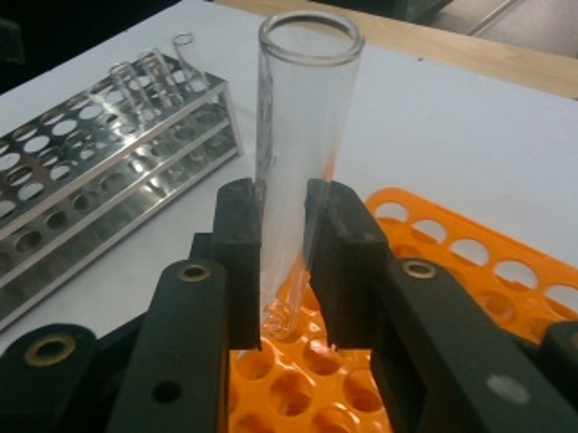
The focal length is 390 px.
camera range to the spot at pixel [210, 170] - 33 centimeters
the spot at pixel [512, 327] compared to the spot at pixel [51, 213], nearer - The spot at pixel [512, 327]
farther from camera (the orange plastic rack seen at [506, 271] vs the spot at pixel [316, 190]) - The orange plastic rack seen at [506, 271]
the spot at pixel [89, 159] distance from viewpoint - 25 centimeters
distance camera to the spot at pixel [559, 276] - 19 centimeters
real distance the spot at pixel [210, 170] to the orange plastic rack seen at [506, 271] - 22 centimeters
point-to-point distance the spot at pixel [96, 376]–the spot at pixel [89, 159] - 23 centimeters
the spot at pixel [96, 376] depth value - 6 centimeters
